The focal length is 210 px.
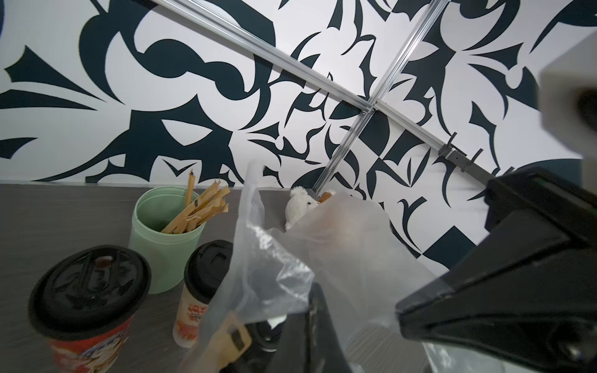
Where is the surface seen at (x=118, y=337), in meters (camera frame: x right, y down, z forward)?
(-0.212, 0.167, 0.237)

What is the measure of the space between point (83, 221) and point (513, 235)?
2.007 ft

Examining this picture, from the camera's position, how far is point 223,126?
1.918 feet

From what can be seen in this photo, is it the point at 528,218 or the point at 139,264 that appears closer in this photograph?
the point at 528,218

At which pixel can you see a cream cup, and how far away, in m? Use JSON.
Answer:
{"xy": [197, 303], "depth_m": 0.261}

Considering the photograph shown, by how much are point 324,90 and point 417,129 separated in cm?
33.1

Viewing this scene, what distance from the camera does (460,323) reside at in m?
0.09

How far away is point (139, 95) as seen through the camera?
0.45m

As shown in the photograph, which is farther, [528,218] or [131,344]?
[131,344]

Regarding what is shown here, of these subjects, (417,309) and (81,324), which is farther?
(81,324)

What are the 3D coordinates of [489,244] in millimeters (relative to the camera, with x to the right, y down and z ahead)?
(87, 28, 98)

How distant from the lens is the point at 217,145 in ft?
2.00

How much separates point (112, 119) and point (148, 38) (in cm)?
18.0

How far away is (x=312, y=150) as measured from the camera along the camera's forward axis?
84.8 centimetres

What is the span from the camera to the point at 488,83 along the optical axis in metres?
0.58

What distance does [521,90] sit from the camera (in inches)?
21.09

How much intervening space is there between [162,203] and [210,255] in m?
0.17

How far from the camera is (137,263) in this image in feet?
0.77
